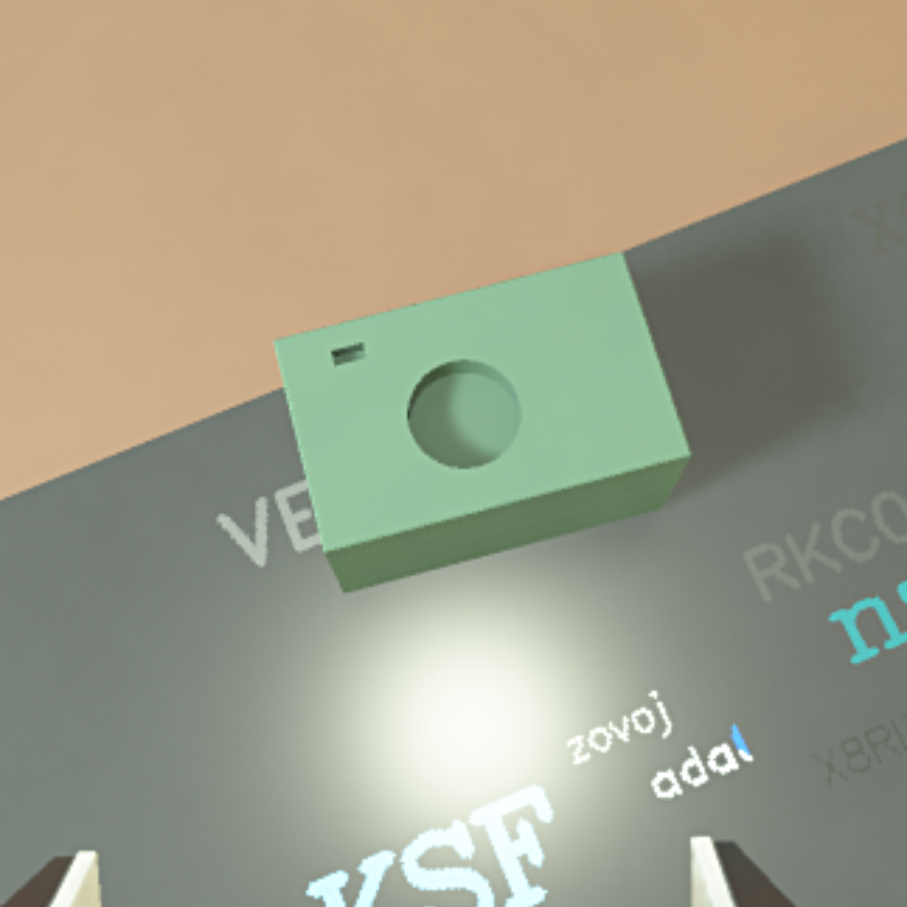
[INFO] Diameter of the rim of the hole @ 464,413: 27 mm
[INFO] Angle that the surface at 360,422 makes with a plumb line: 90°
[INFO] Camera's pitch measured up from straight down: 16°
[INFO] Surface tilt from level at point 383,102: 0°
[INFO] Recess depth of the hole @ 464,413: 10 mm
